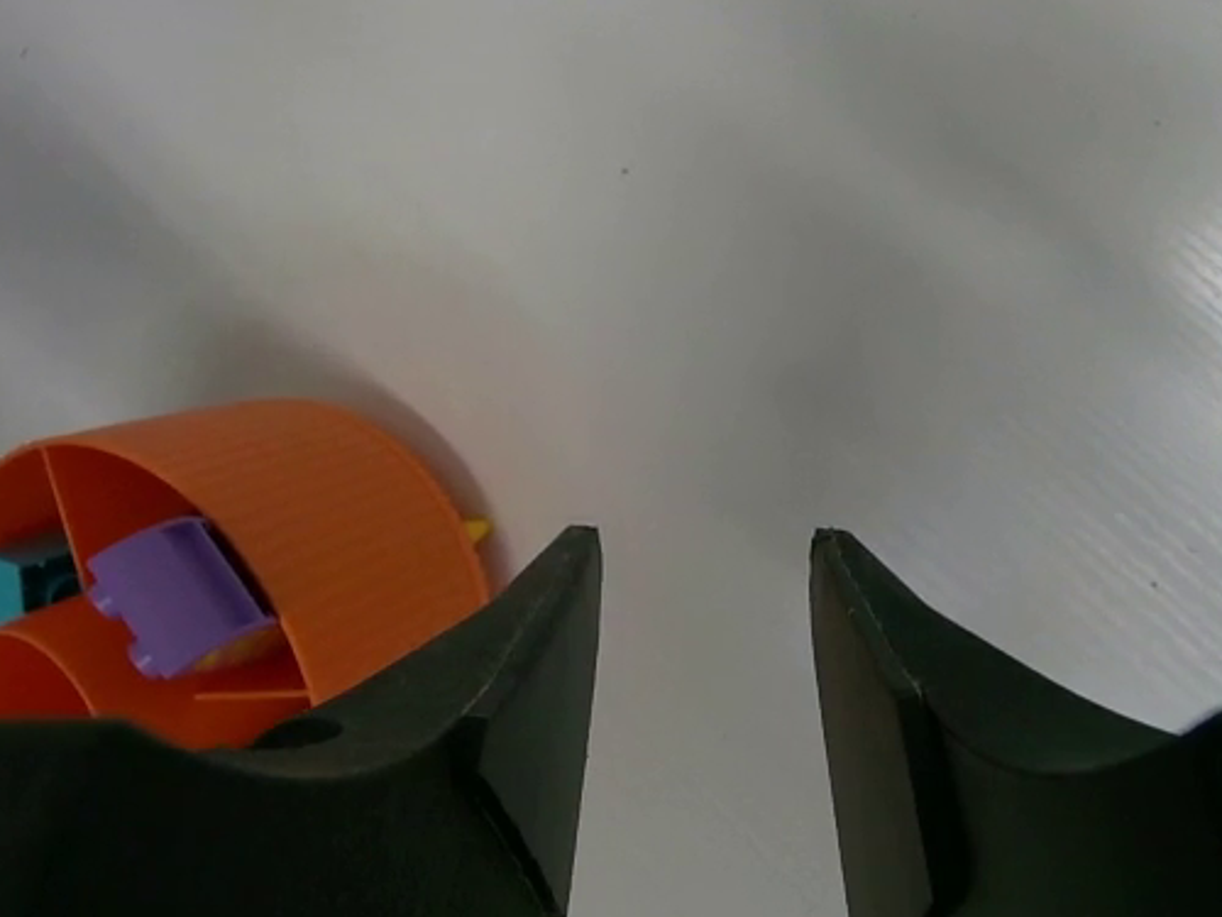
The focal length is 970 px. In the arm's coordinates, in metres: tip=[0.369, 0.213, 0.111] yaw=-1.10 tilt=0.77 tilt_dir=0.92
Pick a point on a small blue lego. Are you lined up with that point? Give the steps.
Small blue lego: at (28, 578)
Going straight down, the gripper lands at: (883, 413)
Gap right in the picture ~ -0.228 m
Gap up in the picture ~ -0.049 m
Picture right, in the arm's axes = (cos(yaw), sin(yaw)) = (cos(-1.10), sin(-1.10)) = (0.454, -0.891)
Picture up, in the arm's axes = (-sin(yaw), cos(yaw)) = (0.891, 0.454)
Move = gap right * picture right + gap up * picture up = -0.228 * (0.454, -0.891) + (-0.049) * (0.891, 0.454) = (-0.147, 0.181) m
New position = tip + move = (0.369, 0.213) + (-0.147, 0.181) = (0.222, 0.394) m
Length of the move = sqrt((-0.147)**2 + 0.181**2) = 0.233 m
Lined up (within 0.02 m)? 0.233 >= 0.02, so no
